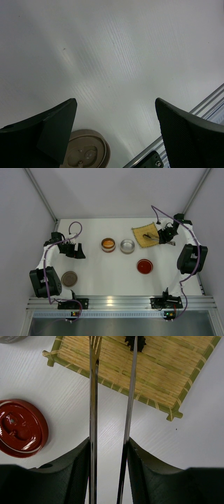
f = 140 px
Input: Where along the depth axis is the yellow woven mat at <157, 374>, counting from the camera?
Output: Estimated at 209 mm.
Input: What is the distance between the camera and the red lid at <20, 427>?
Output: 267 mm, roughly.
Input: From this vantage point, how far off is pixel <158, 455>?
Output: Its depth is about 259 mm.
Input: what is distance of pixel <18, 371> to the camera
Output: The camera is 237 mm from pixel <18, 371>.
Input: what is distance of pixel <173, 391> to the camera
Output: Its depth is about 208 mm.
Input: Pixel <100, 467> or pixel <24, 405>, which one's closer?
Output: I'd say pixel <24, 405>.
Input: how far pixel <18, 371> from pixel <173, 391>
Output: Around 259 mm.
